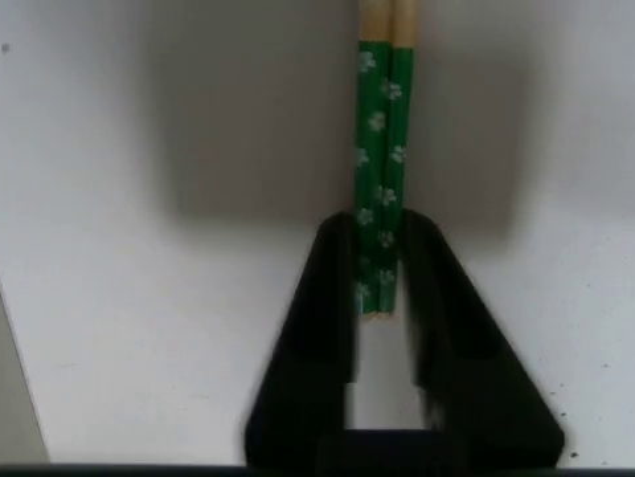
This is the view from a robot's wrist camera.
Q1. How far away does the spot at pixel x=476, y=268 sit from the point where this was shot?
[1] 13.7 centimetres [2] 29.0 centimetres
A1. [1] 13.7 centimetres

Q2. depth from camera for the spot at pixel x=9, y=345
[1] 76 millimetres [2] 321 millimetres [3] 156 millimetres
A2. [3] 156 millimetres

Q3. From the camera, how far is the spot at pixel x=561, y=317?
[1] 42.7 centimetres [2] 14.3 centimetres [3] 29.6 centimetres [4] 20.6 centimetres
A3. [2] 14.3 centimetres

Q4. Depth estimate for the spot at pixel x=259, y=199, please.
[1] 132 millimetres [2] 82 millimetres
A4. [1] 132 millimetres

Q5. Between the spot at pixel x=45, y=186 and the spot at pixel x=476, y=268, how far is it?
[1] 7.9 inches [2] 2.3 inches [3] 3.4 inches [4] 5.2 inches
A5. [4] 5.2 inches

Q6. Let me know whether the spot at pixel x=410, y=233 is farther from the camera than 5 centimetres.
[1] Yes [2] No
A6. [1] Yes

